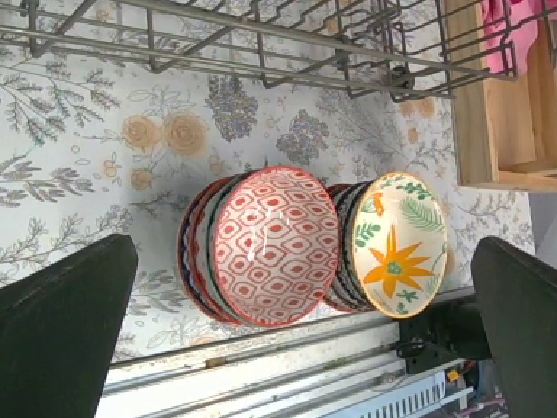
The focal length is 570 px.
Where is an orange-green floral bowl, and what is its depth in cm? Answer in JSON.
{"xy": [401, 228], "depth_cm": 53.6}
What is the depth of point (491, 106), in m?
0.764
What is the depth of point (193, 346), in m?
0.475
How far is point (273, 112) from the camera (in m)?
0.569
